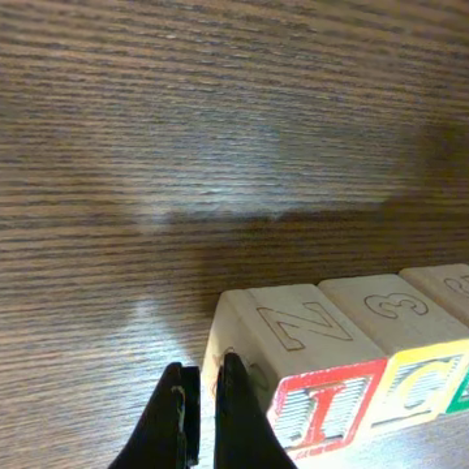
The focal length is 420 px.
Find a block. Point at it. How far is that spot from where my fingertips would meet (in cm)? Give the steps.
Where the fingertips would meet: at (188, 385), depth ≈ 9.5 cm
Block: at (314, 362), depth ≈ 8.9 cm
Forward = object depth - fingertip depth = 8.9 - 9.5 = -0.6 cm
Right of the fingertips ≈ 2.7 cm
Down from the fingertips ≈ -0.7 cm
Straight-line distance = √(forward² + right² + down²) = √((-0.6)² + 2.7² + (-0.7)²) = 2.9 cm
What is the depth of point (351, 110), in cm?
9.8
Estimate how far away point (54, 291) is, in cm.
9.3
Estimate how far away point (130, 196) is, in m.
0.089
